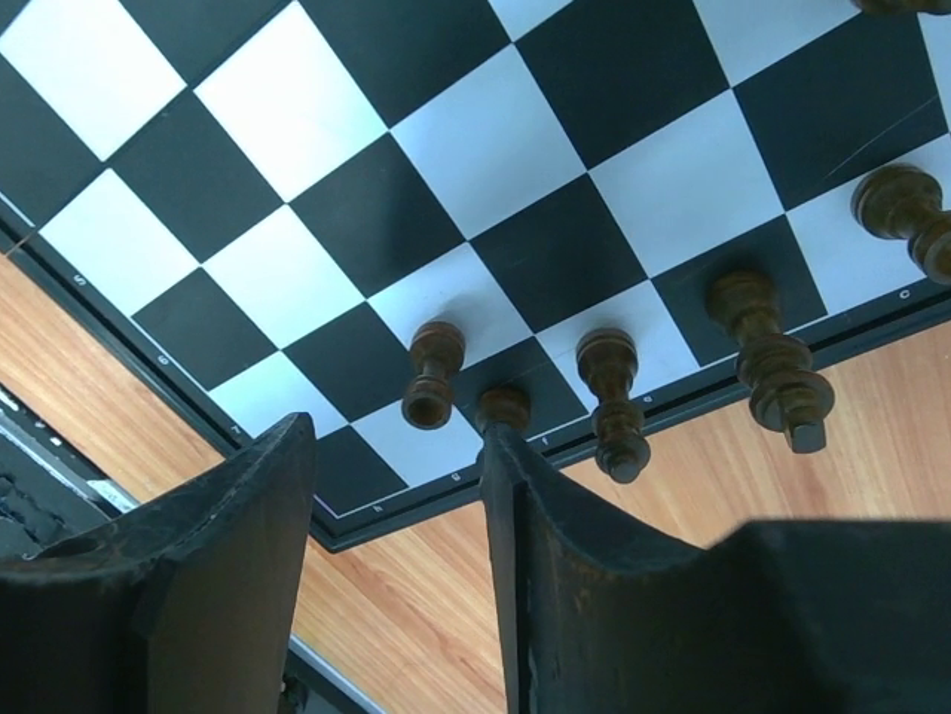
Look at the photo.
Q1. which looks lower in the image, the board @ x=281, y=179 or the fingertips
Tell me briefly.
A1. In the image, the fingertips appear lower than the board @ x=281, y=179.

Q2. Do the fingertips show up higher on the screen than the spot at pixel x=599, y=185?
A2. No.

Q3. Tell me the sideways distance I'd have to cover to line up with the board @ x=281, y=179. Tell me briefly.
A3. 3.2 cm to the left or so.

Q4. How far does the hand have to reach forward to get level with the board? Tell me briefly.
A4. Roughly 6.2 cm.

